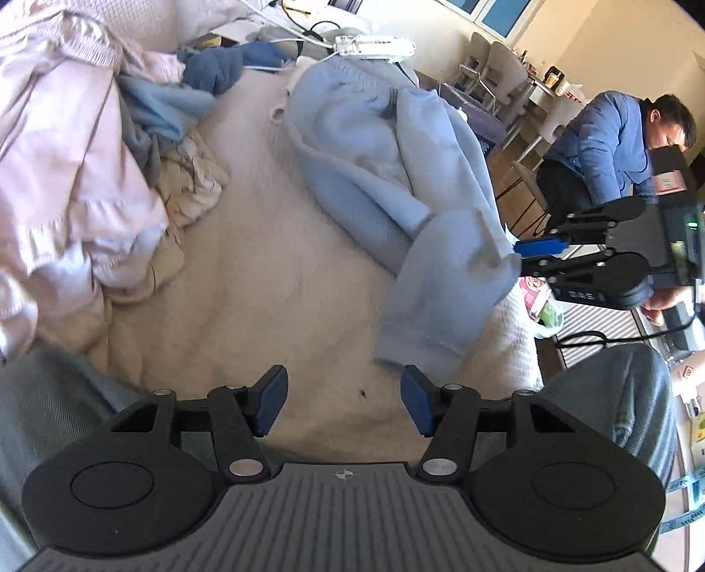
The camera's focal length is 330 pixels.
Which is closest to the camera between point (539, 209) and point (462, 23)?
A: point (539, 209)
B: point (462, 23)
A: point (539, 209)
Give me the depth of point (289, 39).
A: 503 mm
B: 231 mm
A: 503 mm
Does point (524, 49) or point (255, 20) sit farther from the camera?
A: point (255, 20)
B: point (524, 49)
B: point (524, 49)
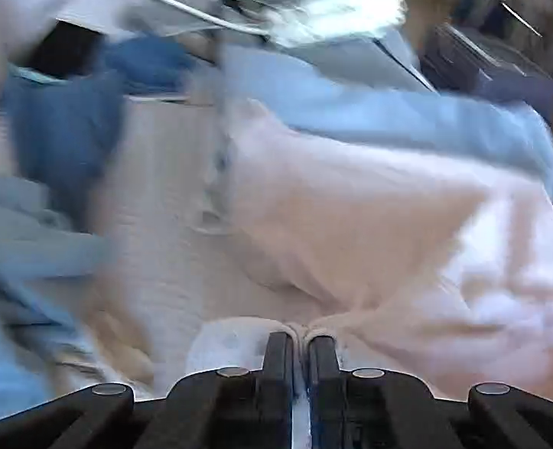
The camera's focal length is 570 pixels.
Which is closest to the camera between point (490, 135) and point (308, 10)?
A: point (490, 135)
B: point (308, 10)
A: point (490, 135)
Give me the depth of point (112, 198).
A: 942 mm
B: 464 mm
B: 464 mm
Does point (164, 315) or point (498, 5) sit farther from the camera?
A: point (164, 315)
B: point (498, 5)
B: point (498, 5)
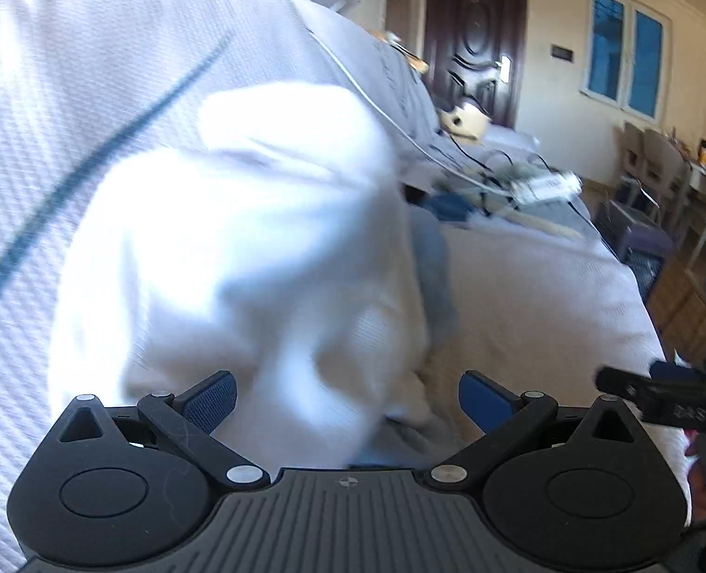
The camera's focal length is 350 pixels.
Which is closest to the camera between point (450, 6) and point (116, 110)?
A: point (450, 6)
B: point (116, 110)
B: point (116, 110)
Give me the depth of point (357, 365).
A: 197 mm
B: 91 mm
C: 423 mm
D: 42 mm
A: 197 mm
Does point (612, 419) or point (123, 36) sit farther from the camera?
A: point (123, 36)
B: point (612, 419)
A: point (123, 36)
